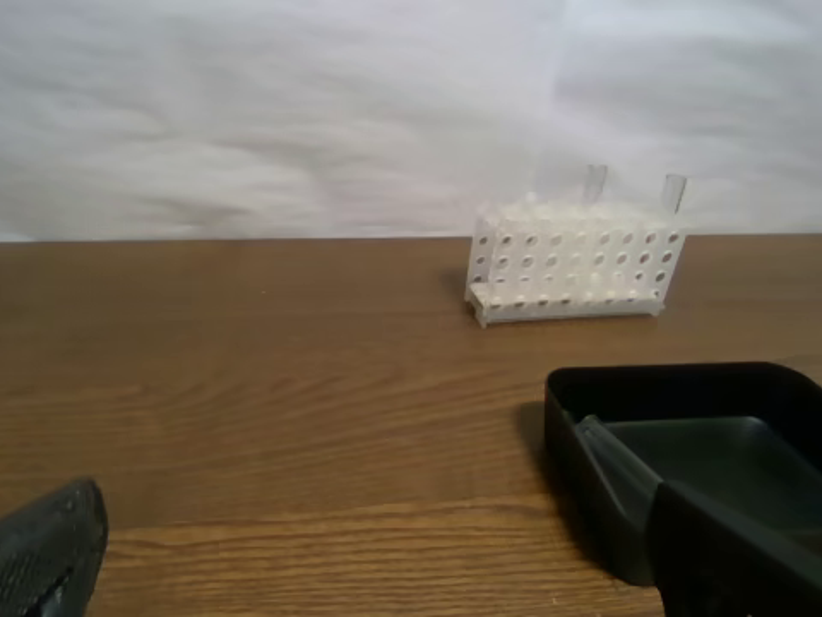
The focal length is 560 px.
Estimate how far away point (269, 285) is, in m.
0.53
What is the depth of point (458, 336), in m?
0.47
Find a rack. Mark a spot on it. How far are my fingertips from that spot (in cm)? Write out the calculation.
Where the fingertips would meet: at (373, 515), depth: about 9.7 cm
Rack: at (574, 266), depth: about 47.9 cm
Forward = object depth - fingertip depth = 47.9 - 9.7 = 38.2 cm
Right of the fingertips: about 17.4 cm
Down from the fingertips: about -7.4 cm
Straight-line distance = sqrt(forward^2 + right^2 + down^2) = sqrt(38.2^2 + 17.4^2 + (-7.4)^2) = 42.6 cm
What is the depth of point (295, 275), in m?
0.55
